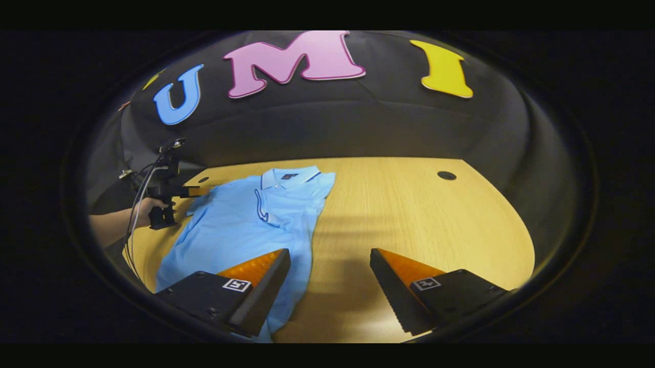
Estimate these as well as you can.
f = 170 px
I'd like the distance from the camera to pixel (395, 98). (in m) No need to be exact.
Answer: 0.34 metres.
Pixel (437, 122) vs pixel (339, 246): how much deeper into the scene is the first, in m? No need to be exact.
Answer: 0.13 metres.
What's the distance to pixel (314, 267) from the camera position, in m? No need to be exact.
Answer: 0.21 metres.
